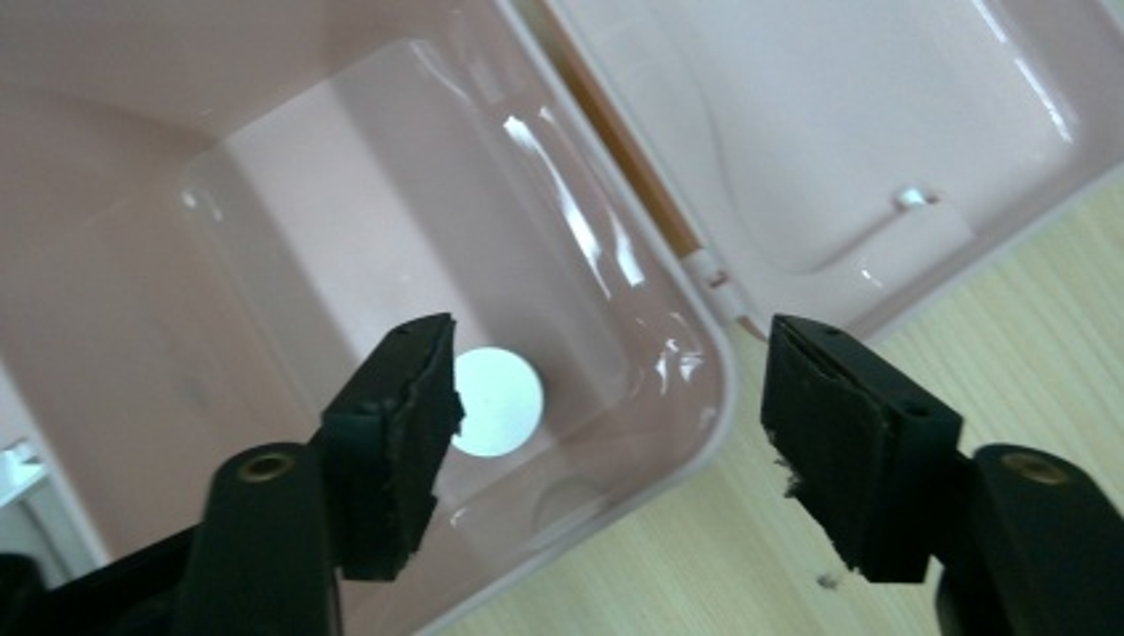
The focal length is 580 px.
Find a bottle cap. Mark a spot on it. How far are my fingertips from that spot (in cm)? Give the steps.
Where the fingertips would meet: pixel (606, 350), depth ≈ 11.2 cm
Bottle cap: pixel (497, 401), depth ≈ 20.9 cm
Ahead = object depth - fingertip depth = 20.9 - 11.2 = 9.7 cm
Right of the fingertips ≈ -3.2 cm
Down from the fingertips ≈ 2.4 cm
Total distance = √(ahead² + right² + down²) = √(9.7² + (-3.2)² + 2.4²) = 10.5 cm
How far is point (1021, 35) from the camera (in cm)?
19.5
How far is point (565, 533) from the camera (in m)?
0.141
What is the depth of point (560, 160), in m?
0.266
